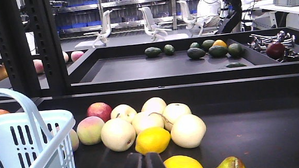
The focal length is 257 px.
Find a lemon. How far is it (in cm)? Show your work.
Position in the image: (152, 139)
Edges: (136, 142), (170, 138)
Apparent size = √((170 − 136)² + (142 − 138)²) = 34 px
Actual size ≈ 8.3 cm
Depth = focal length × actual size / apparent size = 257 × 8.3 / 34 = 62.7 cm
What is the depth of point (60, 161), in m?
0.459
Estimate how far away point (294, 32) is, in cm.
140.2
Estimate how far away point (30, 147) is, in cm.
55.5
